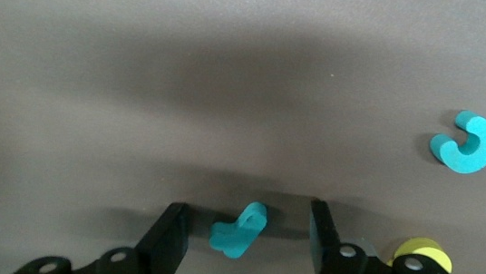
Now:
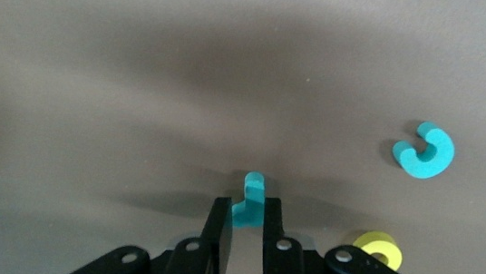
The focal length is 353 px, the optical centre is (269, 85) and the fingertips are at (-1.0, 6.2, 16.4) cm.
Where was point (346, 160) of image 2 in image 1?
[380, 160]
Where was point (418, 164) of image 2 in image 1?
[461, 158]
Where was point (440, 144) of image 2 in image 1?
[483, 134]
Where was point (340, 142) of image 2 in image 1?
[371, 141]
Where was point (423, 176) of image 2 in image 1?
[468, 171]
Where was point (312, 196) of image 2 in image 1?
[345, 203]
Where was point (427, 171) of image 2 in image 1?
[471, 164]
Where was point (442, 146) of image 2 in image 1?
out of view
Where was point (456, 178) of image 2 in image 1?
out of view
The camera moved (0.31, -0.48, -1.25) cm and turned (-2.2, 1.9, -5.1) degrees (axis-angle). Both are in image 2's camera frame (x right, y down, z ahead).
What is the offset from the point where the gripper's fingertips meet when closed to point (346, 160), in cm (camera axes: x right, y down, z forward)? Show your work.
Same point in image 1: (380, 160)
Lens distortion: small
Corrected for the turn = (380, 160) rotated by (2.2, -1.9, 5.1) degrees = (360, 154)
Parallax in x = 360 − 346 = 14 px
Pixels from centre = 360 − 269 = 91 px
Depth = (focal length × move right − pixels from centre × move ahead) ÷ parallax = (353 × 0.31 − 91 × (-1.25)) ÷ 14 = (109.43 − (-113.75)) ÷ 14 = 223.18 ÷ 14 = 15.9 cm
Right of the camera = (x − centre x) × depth ÷ focal length = (346 − 269) × 15.9 ÷ 353 = 3.5 cm
Down from the camera = (y − centre y) × depth ÷ focal length = (160 − 85) × 15.9 ÷ 353 = 3.4 cm
Offset = (right, down, depth) − fingertips = (3.5, 3.4, 15.9) − (-1.0, 6.2, 16.4) = (4.5, -2.8, -0.5) cm
Would closing now pinch that exact spot? no
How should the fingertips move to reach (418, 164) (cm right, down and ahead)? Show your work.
Same point in image 1: (461, 158)
Lens distortion: small
Corrected for the turn = (461, 158) rotated by (2.2, -1.9, 5.1) degrees = (438, 159)
Parallax in x = 438 − 418 = 20 px
Pixels from centre = 438 − 269 = 169 px
Depth = (focal length × move right − pixels from centre × move ahead) ÷ parallax = (353 × 0.31 − 169 × (-1.25)) ÷ 20 = (109.43 − (-211.25)) ÷ 20 = 320.68 ÷ 20 = 16.0 cm
Right of the camera = (x − centre x) × depth ÷ focal length = (418 − 269) × 16.0 ÷ 353 = 6.8 cm
Down from the camera = (y − centre y) × depth ÷ focal length = (164 − 85) × 16.0 ÷ 353 = 3.6 cm
Offset = (right, down, depth) − fingertips = (6.8, 3.6, 16.0) − (-1.0, 6.2, 16.4) = (7.8, -2.6, -0.4) cm
Would closing now pinch that exact spot? no
